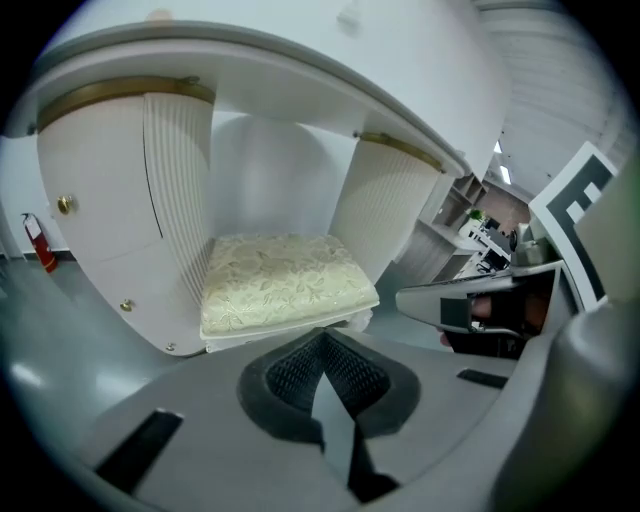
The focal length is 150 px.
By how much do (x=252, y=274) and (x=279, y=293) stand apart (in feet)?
0.211

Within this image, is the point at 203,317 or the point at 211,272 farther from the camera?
the point at 211,272

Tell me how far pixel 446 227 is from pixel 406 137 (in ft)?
4.888

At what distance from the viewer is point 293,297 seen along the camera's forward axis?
253 millimetres

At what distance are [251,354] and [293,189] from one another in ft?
2.431

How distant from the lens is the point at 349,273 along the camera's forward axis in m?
0.337

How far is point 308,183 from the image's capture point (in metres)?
0.708

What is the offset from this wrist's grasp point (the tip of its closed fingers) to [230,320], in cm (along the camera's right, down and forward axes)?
(-14.8, 4.7, 9.2)

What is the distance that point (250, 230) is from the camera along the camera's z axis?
74.7 cm

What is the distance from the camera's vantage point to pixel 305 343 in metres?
0.085

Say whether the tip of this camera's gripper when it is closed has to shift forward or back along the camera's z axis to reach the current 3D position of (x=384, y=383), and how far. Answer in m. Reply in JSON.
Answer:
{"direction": "back", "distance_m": 0.056}

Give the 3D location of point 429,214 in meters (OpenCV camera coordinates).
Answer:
(0.888, -0.336, 1.067)

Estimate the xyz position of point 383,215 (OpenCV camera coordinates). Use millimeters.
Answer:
(178, -114, 407)

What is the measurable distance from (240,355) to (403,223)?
488 mm

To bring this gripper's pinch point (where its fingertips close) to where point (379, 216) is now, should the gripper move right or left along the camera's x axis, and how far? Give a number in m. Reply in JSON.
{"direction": "right", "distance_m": 0.159}

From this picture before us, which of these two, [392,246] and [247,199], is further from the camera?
[247,199]

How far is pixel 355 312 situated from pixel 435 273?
3.708 feet

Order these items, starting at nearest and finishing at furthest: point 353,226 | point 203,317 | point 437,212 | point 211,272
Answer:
point 203,317
point 211,272
point 353,226
point 437,212

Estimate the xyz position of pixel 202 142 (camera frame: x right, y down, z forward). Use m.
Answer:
(-0.228, -0.216, 0.203)

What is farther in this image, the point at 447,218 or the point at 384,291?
the point at 447,218

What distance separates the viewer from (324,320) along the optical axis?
26.2 centimetres

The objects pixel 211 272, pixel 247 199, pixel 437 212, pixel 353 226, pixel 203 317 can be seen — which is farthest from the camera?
pixel 437 212

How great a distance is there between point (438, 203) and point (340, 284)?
1.230 meters

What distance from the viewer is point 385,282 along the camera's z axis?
1150 mm

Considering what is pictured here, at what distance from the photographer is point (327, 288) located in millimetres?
286

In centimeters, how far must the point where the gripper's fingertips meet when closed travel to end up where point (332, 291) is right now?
17.5

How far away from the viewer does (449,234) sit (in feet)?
3.477
